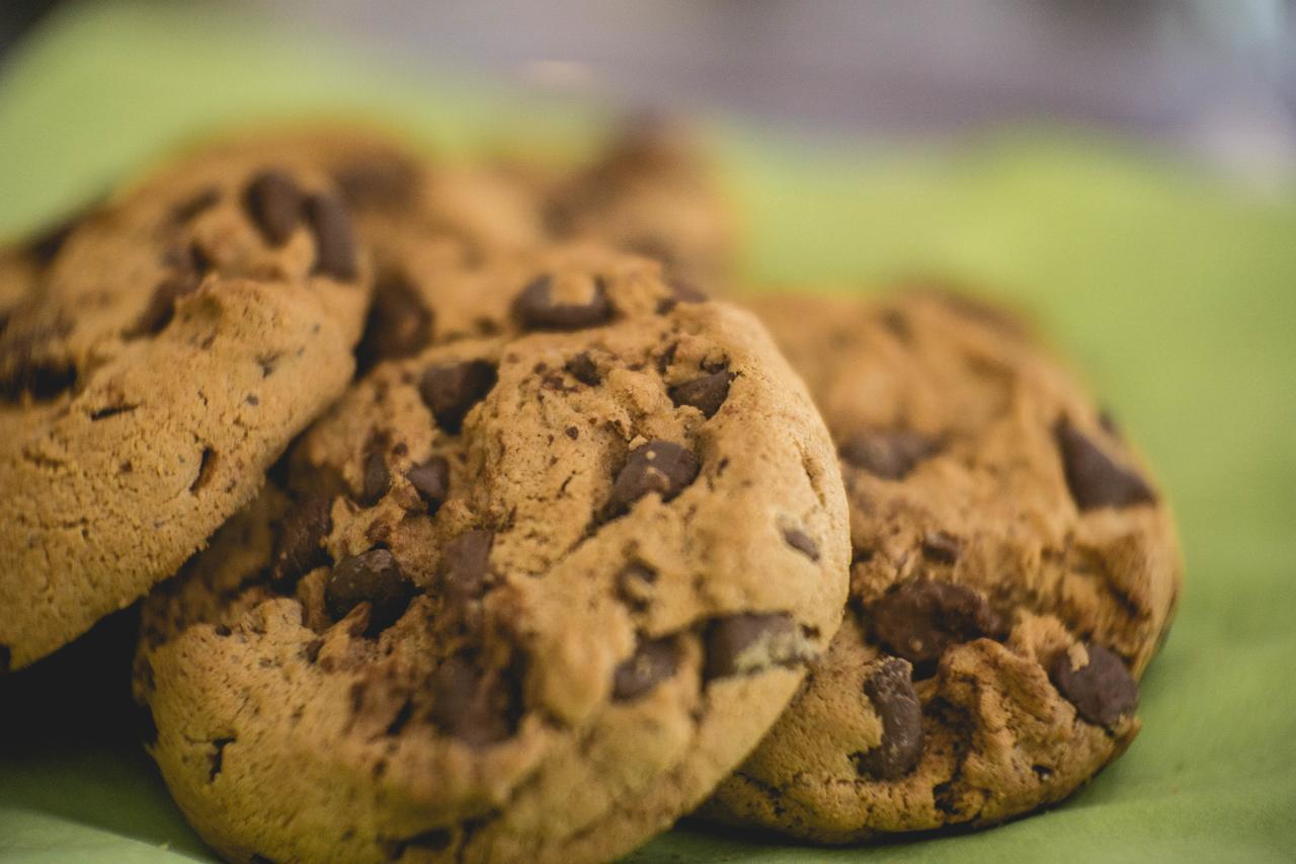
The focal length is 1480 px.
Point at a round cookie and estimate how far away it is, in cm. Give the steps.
Pixel: (962, 577)
Opposite edges: (939, 827), (981, 305)
Size in the image = √((981 − 939)² + (827 − 305)²) = 524 px
Real size ≈ 4.7 cm
Distance = focal length × real size ÷ size in the image = 1480 × 4.7 ÷ 524 = 13.3 cm
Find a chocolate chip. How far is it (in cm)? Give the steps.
Pixel: (929, 619)
Opposite edges: (871, 624), (993, 614)
Size in the image = √((993 − 871)² + (624 − 614)²) = 122 px
Real size ≈ 1.1 cm
Distance = focal length × real size ÷ size in the image = 1480 × 1.1 ÷ 122 = 13.3 cm
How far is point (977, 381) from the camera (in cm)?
15.5
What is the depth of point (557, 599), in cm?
11.3
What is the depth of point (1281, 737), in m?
0.13
